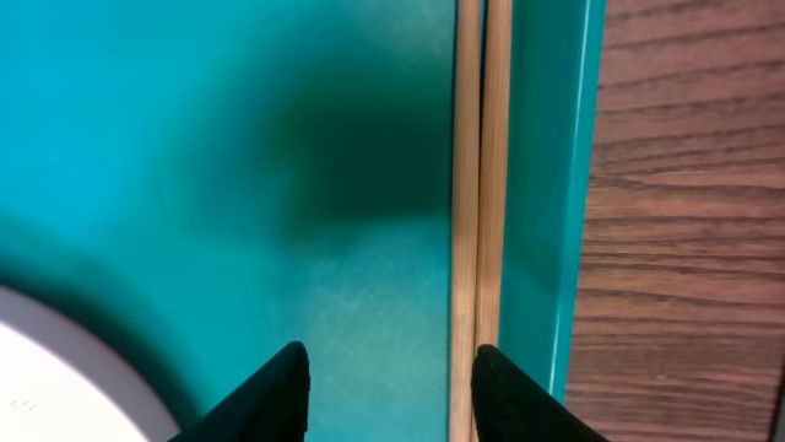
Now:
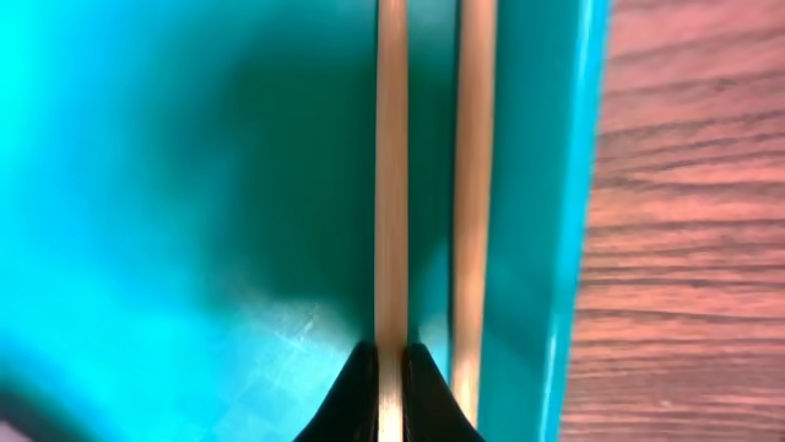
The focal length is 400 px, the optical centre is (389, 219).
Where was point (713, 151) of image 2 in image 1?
[693, 160]
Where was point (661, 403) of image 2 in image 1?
[658, 377]
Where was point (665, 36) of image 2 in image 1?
[650, 69]
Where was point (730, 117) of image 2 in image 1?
[705, 133]
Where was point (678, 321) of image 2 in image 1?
[670, 302]
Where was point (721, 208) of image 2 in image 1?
[702, 206]
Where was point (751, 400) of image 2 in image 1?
[737, 378]
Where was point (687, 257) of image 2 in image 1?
[675, 247]
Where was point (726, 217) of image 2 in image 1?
[707, 215]
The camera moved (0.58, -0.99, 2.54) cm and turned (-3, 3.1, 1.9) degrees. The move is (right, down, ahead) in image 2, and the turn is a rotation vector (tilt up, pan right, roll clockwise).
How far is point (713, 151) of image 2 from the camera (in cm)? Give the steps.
In image 1: (693, 160)
Lens distortion: small
With the camera's turn undone = (693, 160) rotated by (3, -3.1, -1.9) degrees = (660, 132)
Shift in x = 660 − 713 = -53 px
Pixels from centre = 660 − 389 = 271 px
Depth = (focal length × move right − pixels from centre × move ahead) ÷ shift = (400 × 0.58 − 271 × 2.54) ÷ (-53) = (232 − 688.34) ÷ (-53) = -456.34 ÷ (-53) = 8.6 cm
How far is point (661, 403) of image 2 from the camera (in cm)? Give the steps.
In image 1: (658, 377)
Lens distortion: small
With the camera's turn undone = (658, 377) rotated by (3, -3.1, -1.9) degrees = (628, 340)
Shift in y = 340 − 403 = -63 px
Pixels from centre = 340 − 219 = 121 px
Depth = (focal length × move down − pixels from centre × move ahead) ÷ shift = (400 × (-0.99) − 121 × 2.54) ÷ (-63) = (-396 − 307.34) ÷ (-63) = -703.34 ÷ (-63) = 11.2 cm
